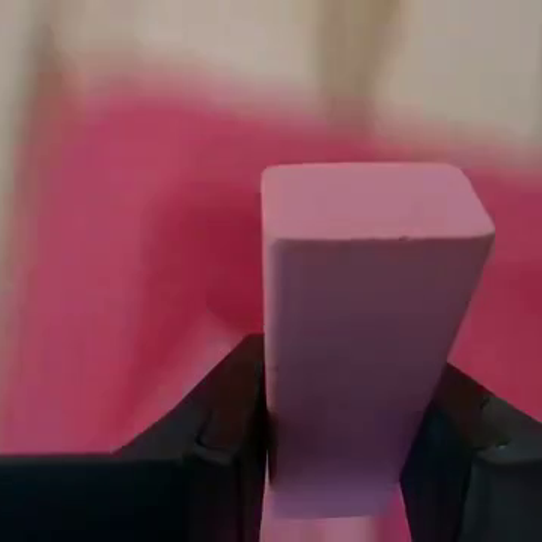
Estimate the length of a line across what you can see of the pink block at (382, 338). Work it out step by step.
Actual span ≈ 2.4 cm
Edge pixels: (267, 341), (454, 337)
Span in the image = √((454 - 267)² + (341 - 337)²) = 187 px
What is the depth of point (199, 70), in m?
0.160
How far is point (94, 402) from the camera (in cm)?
15.8
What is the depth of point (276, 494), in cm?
9.1
